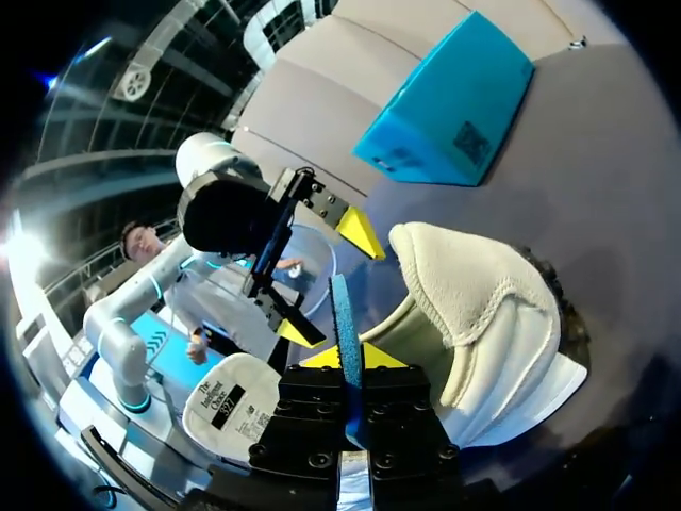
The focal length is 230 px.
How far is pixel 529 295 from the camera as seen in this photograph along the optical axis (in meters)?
0.06

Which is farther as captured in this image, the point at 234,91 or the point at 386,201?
the point at 234,91

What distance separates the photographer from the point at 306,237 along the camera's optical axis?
6.319 ft

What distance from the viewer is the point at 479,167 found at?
0.23m

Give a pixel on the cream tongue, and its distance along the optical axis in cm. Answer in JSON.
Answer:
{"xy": [480, 286], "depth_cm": 5.8}

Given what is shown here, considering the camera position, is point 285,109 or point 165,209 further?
point 165,209

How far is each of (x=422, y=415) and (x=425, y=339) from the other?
2.31 inches

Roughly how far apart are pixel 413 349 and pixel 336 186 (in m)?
1.78

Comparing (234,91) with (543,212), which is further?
(234,91)

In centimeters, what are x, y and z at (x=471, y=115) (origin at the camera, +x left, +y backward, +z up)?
(-14.1, -20.2, 17.7)

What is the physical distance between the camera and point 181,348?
1895 mm

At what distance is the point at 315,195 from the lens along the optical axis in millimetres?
170

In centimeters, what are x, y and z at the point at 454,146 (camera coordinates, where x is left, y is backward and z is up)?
(-11.4, -21.5, 13.3)

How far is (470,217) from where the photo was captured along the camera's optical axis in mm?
228

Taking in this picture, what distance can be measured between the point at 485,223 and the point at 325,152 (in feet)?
5.52

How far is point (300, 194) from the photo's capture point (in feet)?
0.58

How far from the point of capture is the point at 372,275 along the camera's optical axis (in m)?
0.41

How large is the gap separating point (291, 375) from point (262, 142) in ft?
6.43
